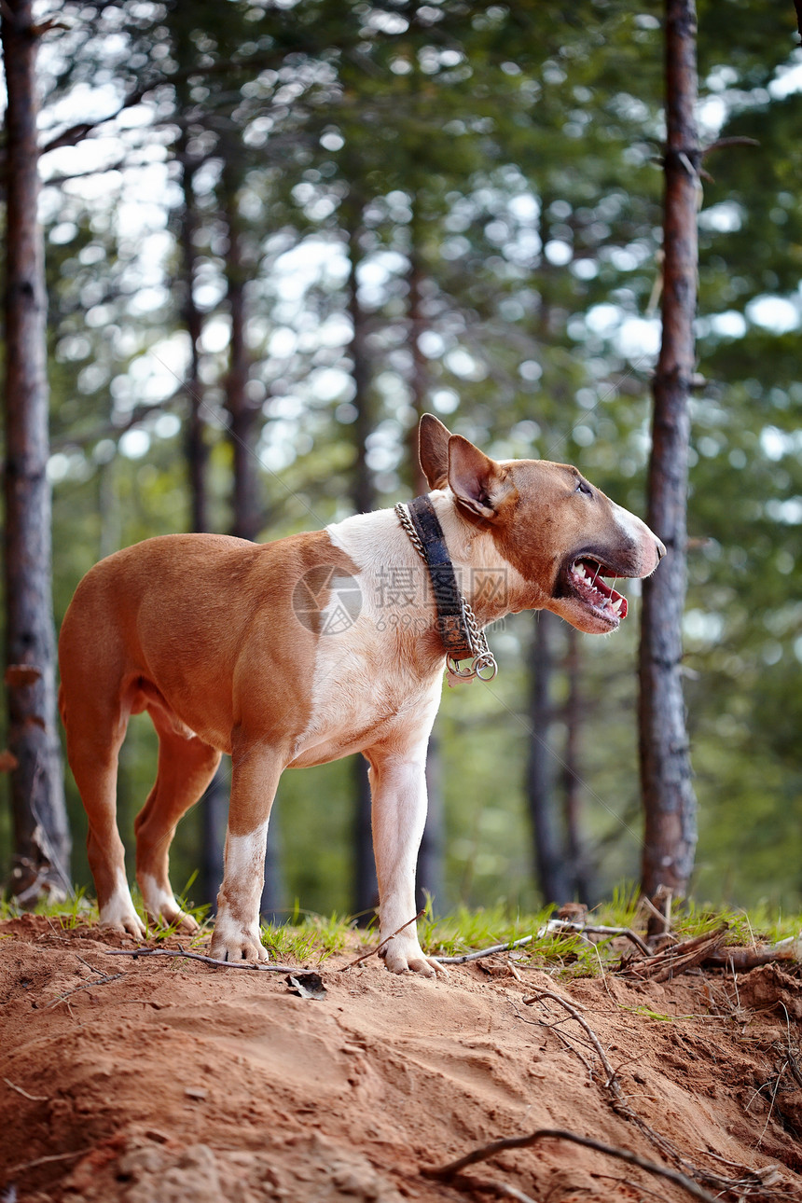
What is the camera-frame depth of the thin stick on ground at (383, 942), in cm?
433.0
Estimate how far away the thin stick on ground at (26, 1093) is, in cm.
289.3
